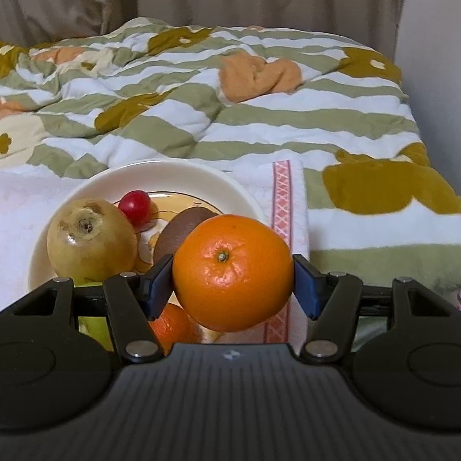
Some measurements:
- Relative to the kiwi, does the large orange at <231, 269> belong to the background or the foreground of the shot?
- the foreground
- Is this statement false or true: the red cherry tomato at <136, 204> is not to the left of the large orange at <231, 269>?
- false
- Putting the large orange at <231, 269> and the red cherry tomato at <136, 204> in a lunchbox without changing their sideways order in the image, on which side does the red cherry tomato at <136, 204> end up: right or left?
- left
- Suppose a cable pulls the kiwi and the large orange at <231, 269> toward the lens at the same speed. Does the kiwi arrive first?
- no
